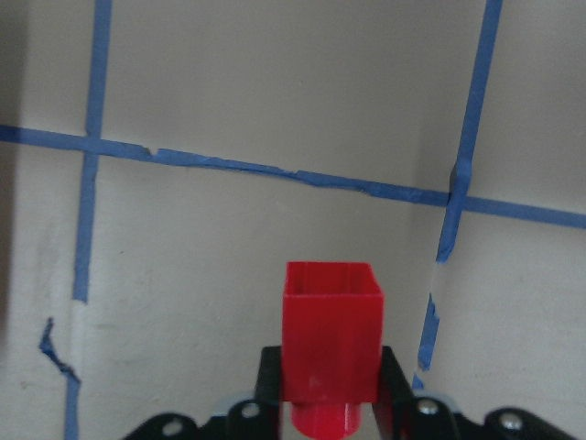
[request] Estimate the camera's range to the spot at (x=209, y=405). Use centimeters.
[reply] 28.7cm
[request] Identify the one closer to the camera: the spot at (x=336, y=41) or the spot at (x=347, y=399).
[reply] The spot at (x=347, y=399)
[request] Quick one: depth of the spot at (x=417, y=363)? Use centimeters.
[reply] 28.6cm
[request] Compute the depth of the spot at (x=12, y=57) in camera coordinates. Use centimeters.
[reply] 25.2cm
